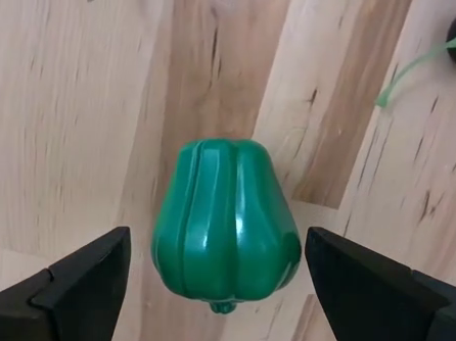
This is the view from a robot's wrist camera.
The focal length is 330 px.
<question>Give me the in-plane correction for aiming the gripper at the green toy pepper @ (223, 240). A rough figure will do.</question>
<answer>Left: 0 cm, then up: 1 cm.</answer>
